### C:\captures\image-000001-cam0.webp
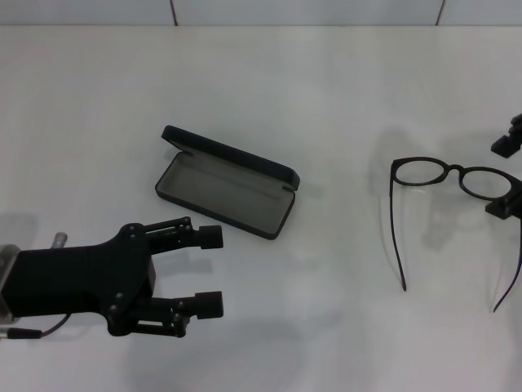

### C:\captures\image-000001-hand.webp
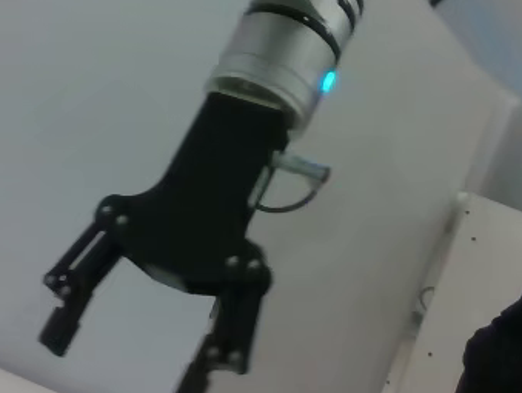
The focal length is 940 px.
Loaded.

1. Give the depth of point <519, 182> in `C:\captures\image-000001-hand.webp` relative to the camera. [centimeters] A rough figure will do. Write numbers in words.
three hundred fifty-nine centimetres
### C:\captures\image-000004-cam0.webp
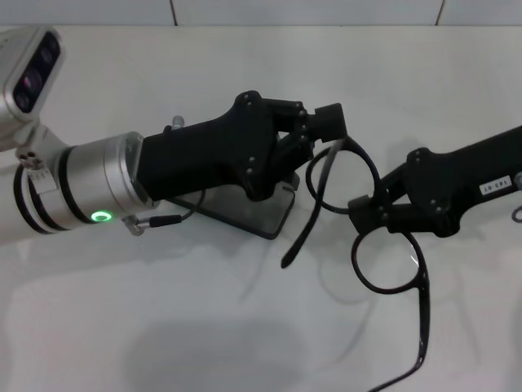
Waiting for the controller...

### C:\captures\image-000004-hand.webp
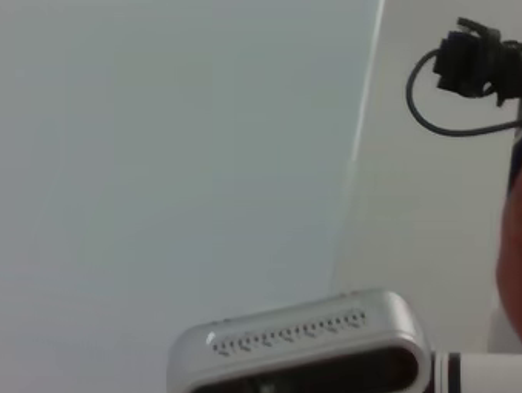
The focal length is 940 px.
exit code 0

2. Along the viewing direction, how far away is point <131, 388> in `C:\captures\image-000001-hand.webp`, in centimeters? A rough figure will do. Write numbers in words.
eighty-six centimetres
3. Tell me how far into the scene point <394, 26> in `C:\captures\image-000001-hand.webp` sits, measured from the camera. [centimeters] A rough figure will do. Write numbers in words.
one hundred ninety-six centimetres
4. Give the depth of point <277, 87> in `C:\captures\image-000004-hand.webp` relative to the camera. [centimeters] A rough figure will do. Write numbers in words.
eighty-two centimetres
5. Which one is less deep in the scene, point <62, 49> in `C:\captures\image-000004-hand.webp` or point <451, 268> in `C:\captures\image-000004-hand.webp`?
point <62, 49> in `C:\captures\image-000004-hand.webp`
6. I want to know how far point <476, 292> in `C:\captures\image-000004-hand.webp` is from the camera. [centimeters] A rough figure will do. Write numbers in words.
one hundred ninety centimetres
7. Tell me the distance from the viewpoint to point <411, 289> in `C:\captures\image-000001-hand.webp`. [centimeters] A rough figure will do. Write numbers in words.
one hundred ninety-nine centimetres
